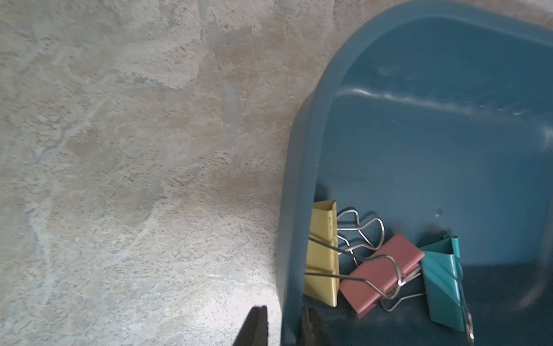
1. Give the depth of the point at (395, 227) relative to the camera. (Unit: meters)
roughly 0.158 meters
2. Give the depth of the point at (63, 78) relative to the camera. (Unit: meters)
roughly 0.116 meters
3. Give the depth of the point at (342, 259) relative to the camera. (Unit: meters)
roughly 0.152 meters
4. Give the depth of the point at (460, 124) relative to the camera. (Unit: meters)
roughly 0.157 meters
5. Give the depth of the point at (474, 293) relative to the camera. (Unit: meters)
roughly 0.177 meters
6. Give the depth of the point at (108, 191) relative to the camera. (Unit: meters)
roughly 0.127 meters
